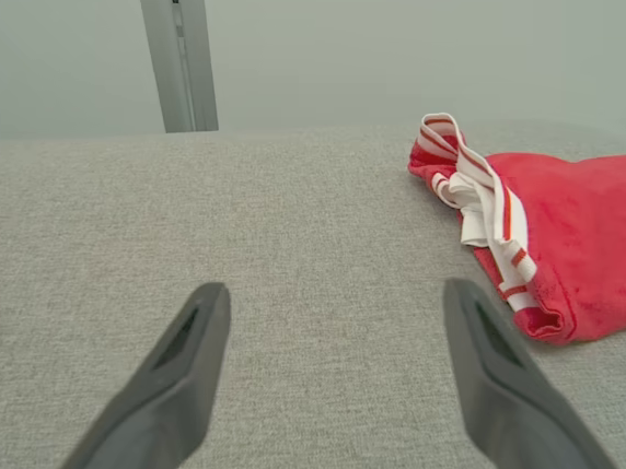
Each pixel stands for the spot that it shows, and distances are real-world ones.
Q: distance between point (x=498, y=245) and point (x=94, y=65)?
They're about 62.3 centimeters apart.
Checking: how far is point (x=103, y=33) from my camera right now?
About 67.9 centimeters.
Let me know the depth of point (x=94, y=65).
It's about 69.8 centimeters away.
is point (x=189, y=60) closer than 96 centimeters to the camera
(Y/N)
Y
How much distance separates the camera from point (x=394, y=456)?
That's 19.7 centimeters.
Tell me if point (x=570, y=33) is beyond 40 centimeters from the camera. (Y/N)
Y
